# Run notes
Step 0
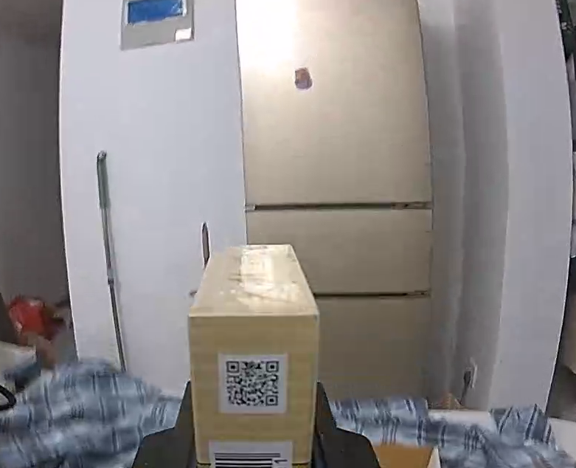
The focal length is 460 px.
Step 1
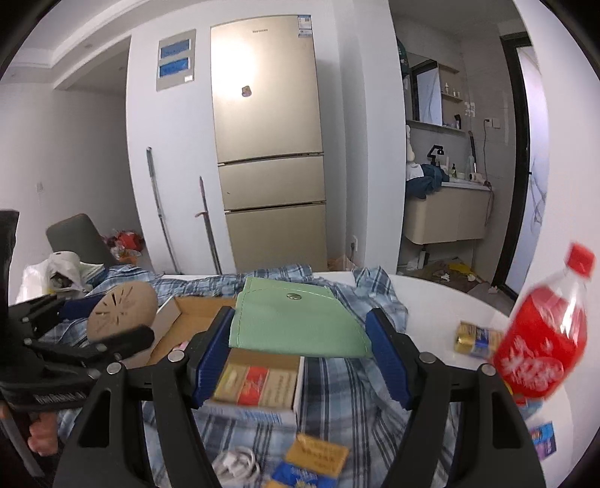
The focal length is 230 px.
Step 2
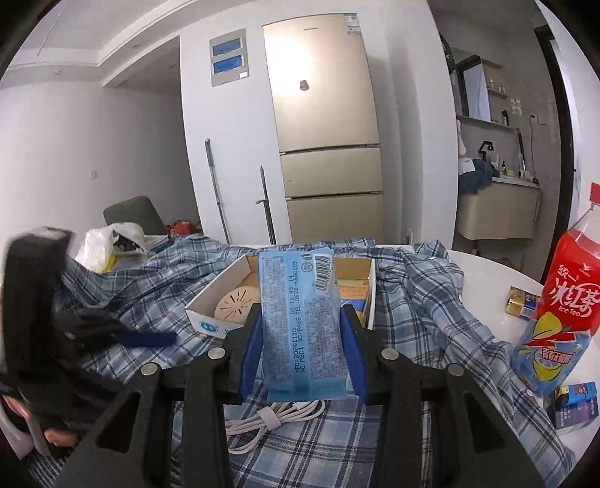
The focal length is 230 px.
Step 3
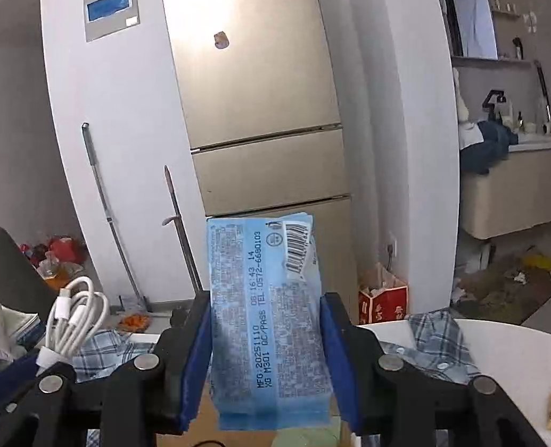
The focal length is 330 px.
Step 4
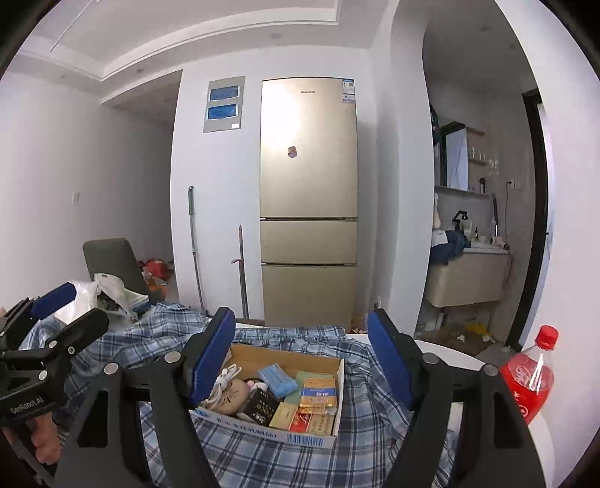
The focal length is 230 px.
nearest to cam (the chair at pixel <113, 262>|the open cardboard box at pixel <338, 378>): The open cardboard box.
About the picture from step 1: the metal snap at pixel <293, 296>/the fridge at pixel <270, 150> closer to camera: The metal snap.
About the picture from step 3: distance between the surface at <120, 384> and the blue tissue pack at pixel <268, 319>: 0.054 m.
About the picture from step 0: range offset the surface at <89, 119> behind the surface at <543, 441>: 1.368 m.
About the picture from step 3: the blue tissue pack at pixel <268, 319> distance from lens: 0.106 m.
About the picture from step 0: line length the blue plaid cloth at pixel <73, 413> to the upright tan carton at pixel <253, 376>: 0.514 m.
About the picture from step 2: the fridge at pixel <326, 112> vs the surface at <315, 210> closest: The fridge at pixel <326, 112>.
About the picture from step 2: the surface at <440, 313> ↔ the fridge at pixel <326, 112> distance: 1.088 m.
